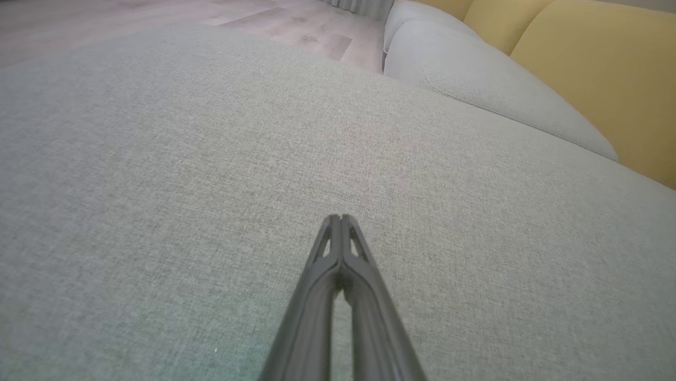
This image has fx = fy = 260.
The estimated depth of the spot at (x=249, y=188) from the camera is 6.3 inches.
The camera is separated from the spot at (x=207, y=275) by 4.8 inches.
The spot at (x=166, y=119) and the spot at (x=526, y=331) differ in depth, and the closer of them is the spot at (x=526, y=331).
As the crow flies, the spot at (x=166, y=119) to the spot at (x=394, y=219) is 6.8 inches.
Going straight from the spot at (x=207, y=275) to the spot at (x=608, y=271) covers 10.7 inches.
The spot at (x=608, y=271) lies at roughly 7.2 inches from the camera.
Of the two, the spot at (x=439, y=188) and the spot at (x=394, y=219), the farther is the spot at (x=439, y=188).
